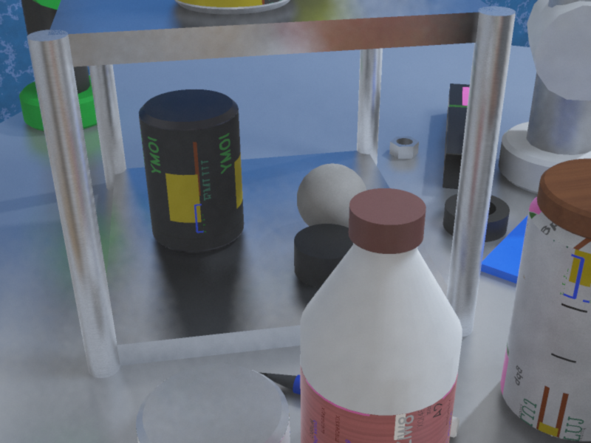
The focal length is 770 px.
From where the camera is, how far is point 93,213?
45.0cm

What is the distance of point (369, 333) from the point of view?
303 millimetres

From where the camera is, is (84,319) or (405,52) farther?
(405,52)

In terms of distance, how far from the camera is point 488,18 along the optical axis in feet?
1.40

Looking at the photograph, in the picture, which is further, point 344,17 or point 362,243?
point 344,17

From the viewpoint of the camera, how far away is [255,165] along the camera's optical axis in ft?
2.41

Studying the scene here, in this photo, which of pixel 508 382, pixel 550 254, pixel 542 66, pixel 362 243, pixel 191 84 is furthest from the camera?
pixel 191 84

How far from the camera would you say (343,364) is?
30.7 cm

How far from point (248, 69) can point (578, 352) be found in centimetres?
70.7

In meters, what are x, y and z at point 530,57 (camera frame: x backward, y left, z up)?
(-1.065, -0.323, 0.227)

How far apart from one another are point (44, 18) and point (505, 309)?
55.5cm

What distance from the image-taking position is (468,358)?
51.7cm

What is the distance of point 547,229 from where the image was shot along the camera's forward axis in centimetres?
40.3

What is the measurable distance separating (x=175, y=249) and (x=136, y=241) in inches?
1.58

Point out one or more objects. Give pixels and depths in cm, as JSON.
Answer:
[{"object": "cap", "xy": [319, 252], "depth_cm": 55.3}, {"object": "can", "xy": [193, 169], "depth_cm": 56.1}, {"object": "ball", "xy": [328, 194], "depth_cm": 58.8}, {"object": "nut", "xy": [404, 147], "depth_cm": 78.0}]

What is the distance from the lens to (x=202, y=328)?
1.702 ft

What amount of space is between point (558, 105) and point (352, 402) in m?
0.47

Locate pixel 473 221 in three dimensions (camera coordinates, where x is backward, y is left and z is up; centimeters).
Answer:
(-49.1, -11.3, 0.0)
